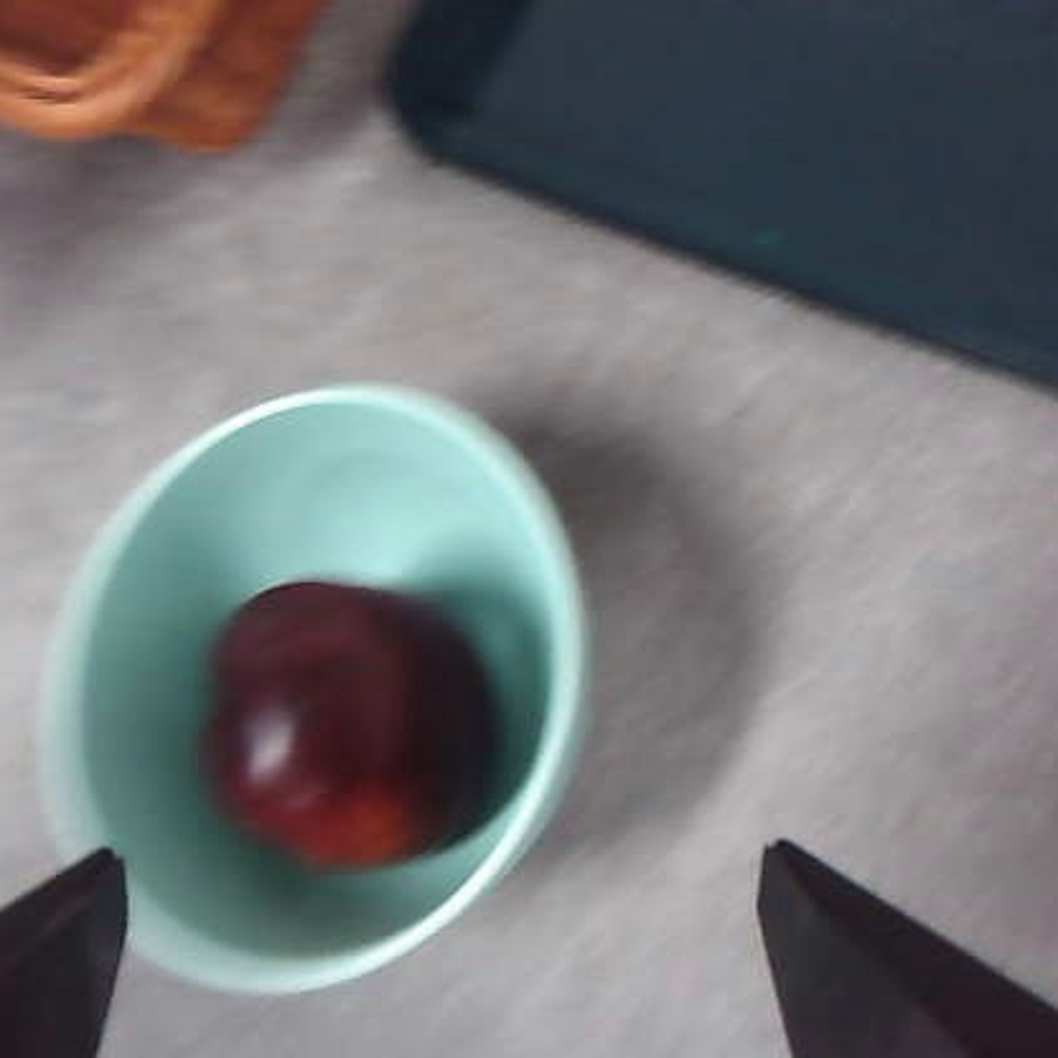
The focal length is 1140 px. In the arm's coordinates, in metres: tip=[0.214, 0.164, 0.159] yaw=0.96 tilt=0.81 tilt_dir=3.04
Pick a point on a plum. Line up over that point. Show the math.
Plum: at (352, 731)
Spot straight below the gripper: (735, 935)
Error right in the image ≈ -0.058 m
Error up in the image ≈ 0.036 m
Image right, in the arm's axes = (cos(yaw), sin(yaw)) = (cos(0.96), sin(0.96)) = (0.574, 0.819)
Image up, in the arm's axes = (-sin(yaw), cos(yaw)) = (-0.819, 0.574)
Move = error right * image right + error up * image up = -0.058 * (0.574, 0.819) + 0.036 * (-0.819, 0.574) = (-0.063, -0.027) m
Goal = tip + move = (0.214, 0.164) + (-0.063, -0.027) = (0.151, 0.137) m
Distance to move = sqrt((-0.063)^2 + (-0.027)^2) = 0.069 m
Lined up before moving (within 0.02 m)? 0.069 >= 0.02, so no
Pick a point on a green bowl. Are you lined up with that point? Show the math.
Green bowl: at (367, 484)
Spot straight below the gripper: (735, 935)
Error right in the image ≈ -0.070 m
Error up in the image ≈ 0.100 m
Image right, in the arm's axes = (cos(yaw), sin(yaw)) = (cos(0.96), sin(0.96)) = (0.574, 0.819)
Image up, in the arm's axes = (-sin(yaw), cos(yaw)) = (-0.819, 0.574)
Move = error right * image right + error up * image up = -0.070 * (0.574, 0.819) + 0.100 * (-0.819, 0.574) = (-0.122, 0.000) m
Goal = tip + move = (0.214, 0.164) + (-0.122, 0.000) = (0.092, 0.164) m
Distance to move = sqrt((-0.122)^2 + 0.000^2) = 0.122 m
Lined up (within 0.02 m)? 0.122 >= 0.02, so no
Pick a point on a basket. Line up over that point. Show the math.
Basket: at (186, 75)
Spot straight below the gripper: (735, 935)
Error right in the image ≈ -0.116 m
Error up in the image ≈ 0.216 m
Image right, in the arm's axes = (cos(yaw), sin(yaw)) = (cos(0.96), sin(0.96)) = (0.574, 0.819)
Image up, in the arm's axes = (-sin(yaw), cos(yaw)) = (-0.819, 0.574)
Move = error right * image right + error up * image up = -0.116 * (0.574, 0.819) + 0.216 * (-0.819, 0.574) = (-0.243, 0.029) m
Goal = tip + move = (0.214, 0.164) + (-0.243, 0.029) = (-0.029, 0.193) m
Distance to move = sqrt((-0.243)^2 + 0.029^2) = 0.245 m
Lined up before moving (within 0.02 m)? 0.245 >= 0.02, so no
